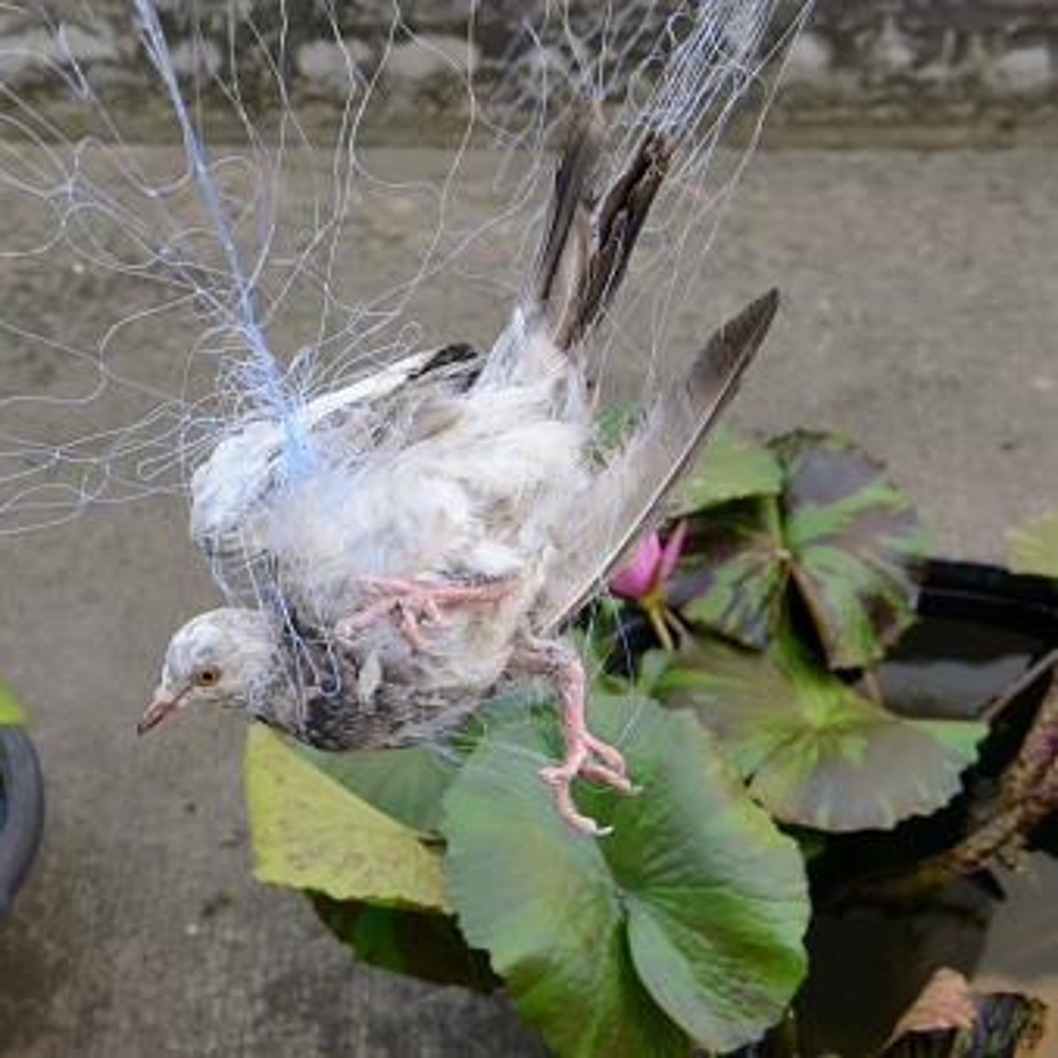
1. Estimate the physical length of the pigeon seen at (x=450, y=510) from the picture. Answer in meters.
around 0.309 meters
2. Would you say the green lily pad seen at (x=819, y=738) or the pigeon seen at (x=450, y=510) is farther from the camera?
The green lily pad, by depth.
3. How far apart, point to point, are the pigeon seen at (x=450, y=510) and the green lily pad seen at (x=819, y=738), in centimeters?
The distance is about 46.3 centimeters.
